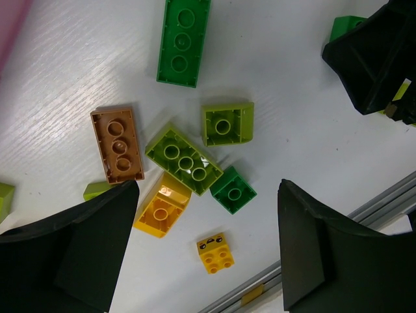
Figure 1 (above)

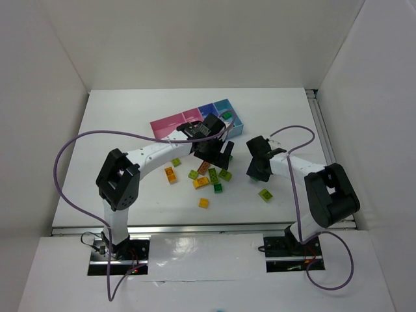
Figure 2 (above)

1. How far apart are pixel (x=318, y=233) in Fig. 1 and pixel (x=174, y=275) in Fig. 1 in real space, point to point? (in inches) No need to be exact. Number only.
10
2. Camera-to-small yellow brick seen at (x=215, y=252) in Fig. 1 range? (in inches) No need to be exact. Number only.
11
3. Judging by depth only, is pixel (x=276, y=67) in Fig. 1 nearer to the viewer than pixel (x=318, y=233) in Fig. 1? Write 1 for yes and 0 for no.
0
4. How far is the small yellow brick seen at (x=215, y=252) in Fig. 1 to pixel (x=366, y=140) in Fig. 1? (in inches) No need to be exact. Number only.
8
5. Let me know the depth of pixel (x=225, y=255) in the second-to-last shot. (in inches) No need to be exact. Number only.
11
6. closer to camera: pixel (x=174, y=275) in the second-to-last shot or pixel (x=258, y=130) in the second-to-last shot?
pixel (x=258, y=130) in the second-to-last shot
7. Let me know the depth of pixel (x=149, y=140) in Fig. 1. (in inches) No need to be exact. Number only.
9
